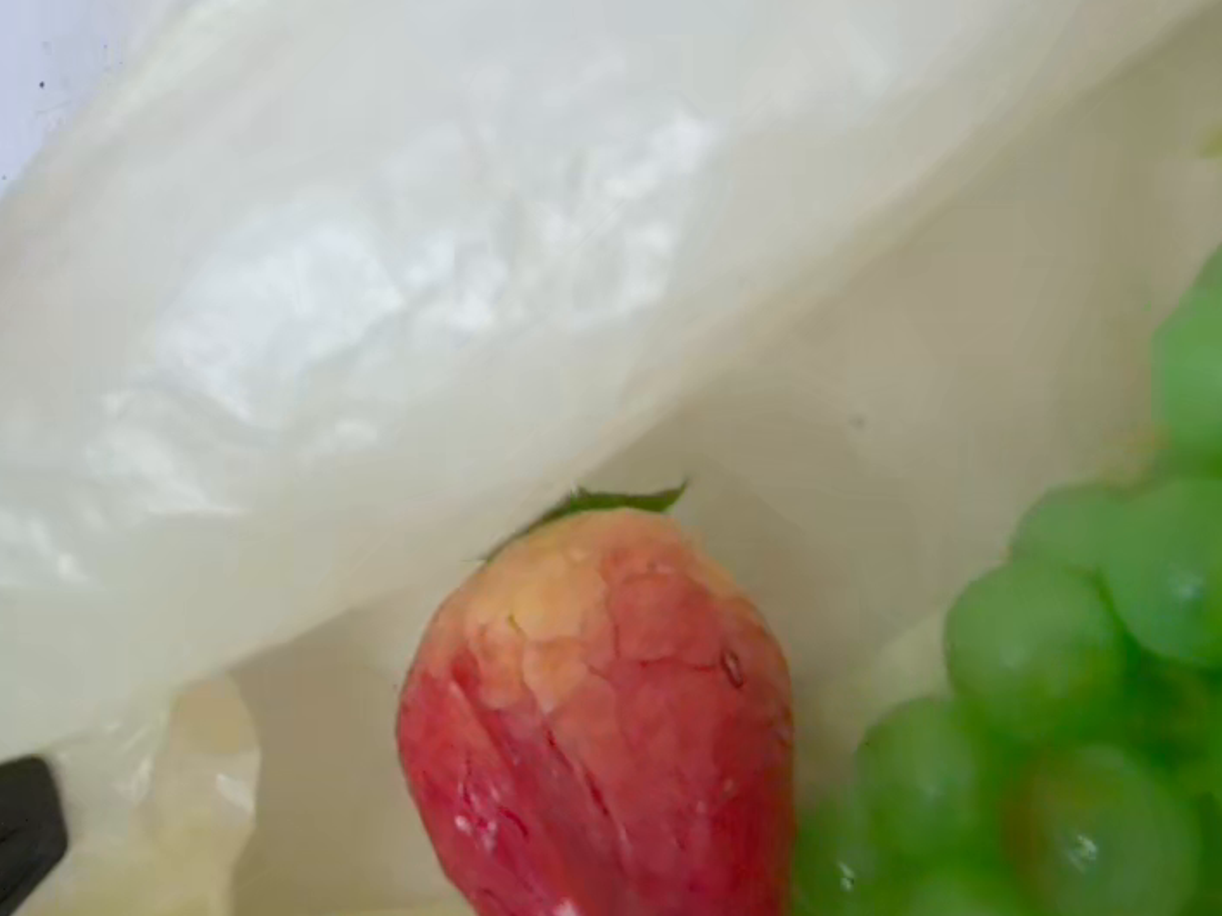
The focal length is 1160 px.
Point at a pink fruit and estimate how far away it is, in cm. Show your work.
Pixel: (598, 678)
Opposite edges: (479, 914), (791, 709)
Size in pixels = sqrt((791 - 479)^2 + (914 - 709)^2) = 373 px
Physical size ≈ 4.4 cm
Distance from the camera = focal length * physical size / size in pixels = 1160 * 4.4 / 373 = 13.7 cm
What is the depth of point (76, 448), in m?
0.096
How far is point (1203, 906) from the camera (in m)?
0.122
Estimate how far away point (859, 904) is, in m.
0.133
